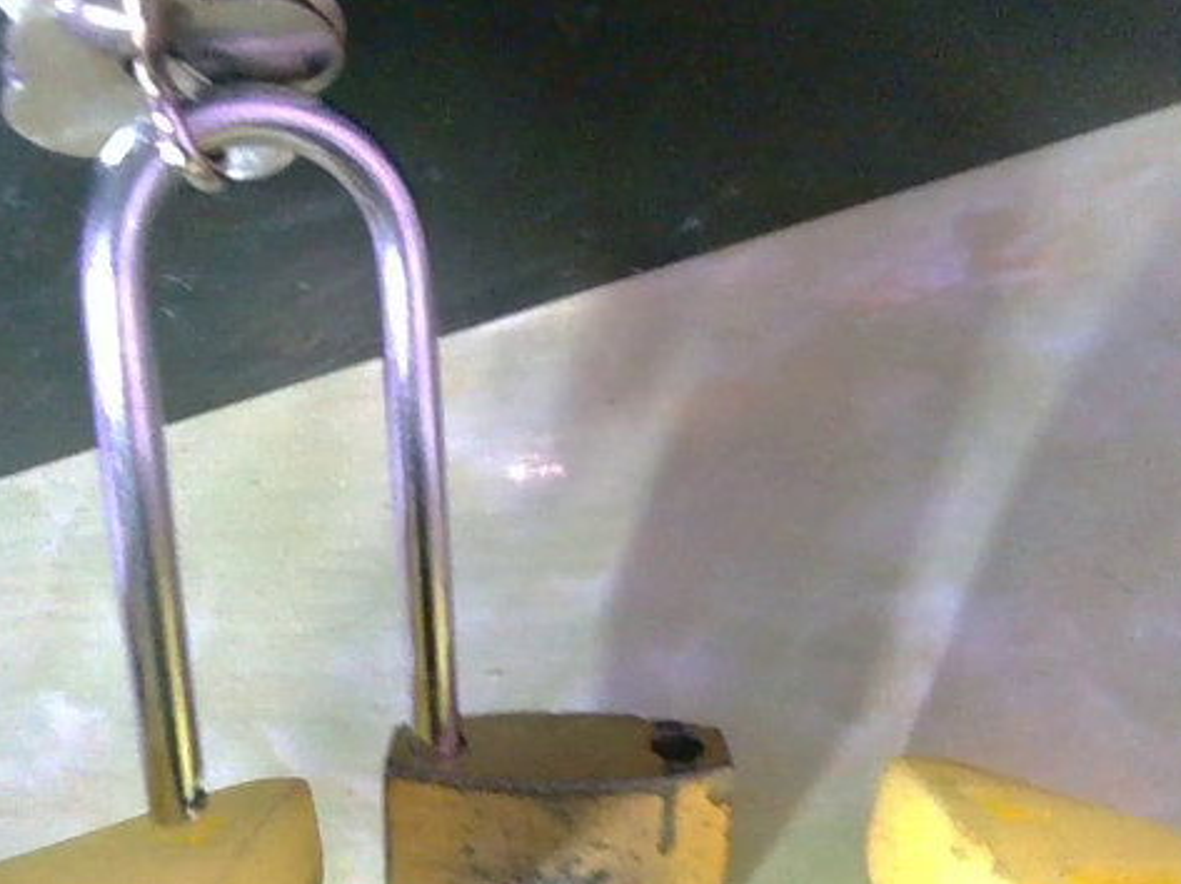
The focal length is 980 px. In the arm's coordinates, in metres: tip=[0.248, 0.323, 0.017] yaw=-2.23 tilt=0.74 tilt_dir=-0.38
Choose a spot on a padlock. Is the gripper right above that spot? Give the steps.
Padlock: pixel (565, 867)
Going straight down, the gripper lands at: (599, 819)
Offset right in the picture ≈ 0.000 m
Offset up in the picture ≈ -0.002 m
Picture right, in the arm's axes = (cos(yaw), sin(yaw)) = (cos(-2.23), sin(-2.23)) = (-0.612, -0.790)
Picture up, in the arm's axes = (-sin(yaw), cos(yaw)) = (0.790, -0.612)
Move = offset right × picture right + offset up × picture up = 0.000 × (-0.612, -0.790) + (-0.002) × (0.790, -0.612) = (-0.002, 0.001) m
New position = tip + move = (0.248, 0.323) + (-0.002, 0.001) = (0.246, 0.324) m
Distance to move = √((-0.002)² + 0.001²) = 0.002 m
Lined up (within 0.02 m)? 0.002 < 0.02, so yes
